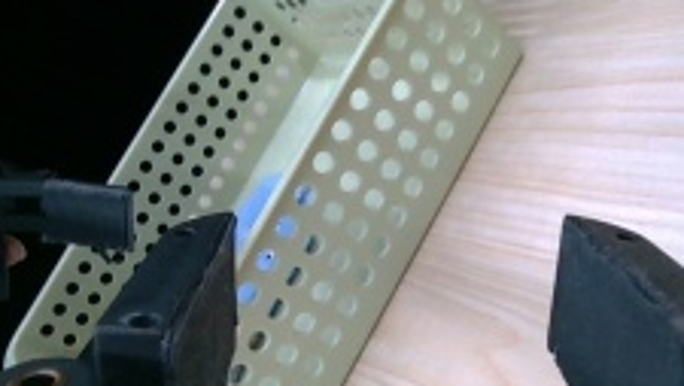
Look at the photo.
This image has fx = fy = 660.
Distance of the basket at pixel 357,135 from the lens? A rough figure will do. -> 27 centimeters
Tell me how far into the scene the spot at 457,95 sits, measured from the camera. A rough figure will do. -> 30 centimeters
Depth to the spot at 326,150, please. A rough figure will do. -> 26 centimeters
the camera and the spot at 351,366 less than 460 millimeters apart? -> yes
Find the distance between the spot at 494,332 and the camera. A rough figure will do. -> 25 centimeters
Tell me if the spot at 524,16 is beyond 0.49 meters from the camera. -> no
